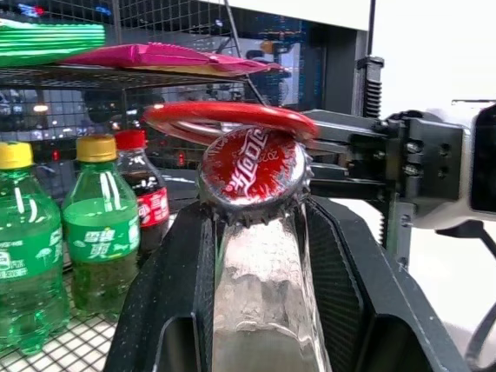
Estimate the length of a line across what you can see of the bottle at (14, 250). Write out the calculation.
Real size ≈ 16.1 cm
Edges: (5, 142), (24, 353)
Apparent size = √((24 − 5)² + (353 − 142)²) = 212 px
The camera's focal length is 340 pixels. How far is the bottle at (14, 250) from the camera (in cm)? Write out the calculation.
Distance from the camera = focal length × real size / apparent size = 340 × 16.1 / 212 = 25.8 cm
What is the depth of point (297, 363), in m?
0.101
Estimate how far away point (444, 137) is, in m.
0.141
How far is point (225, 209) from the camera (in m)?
0.090
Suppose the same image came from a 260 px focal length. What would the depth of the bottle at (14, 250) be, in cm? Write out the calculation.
Distance from the camera = focal length × real size / apparent size = 260 × 16.1 / 212 = 19.7 cm
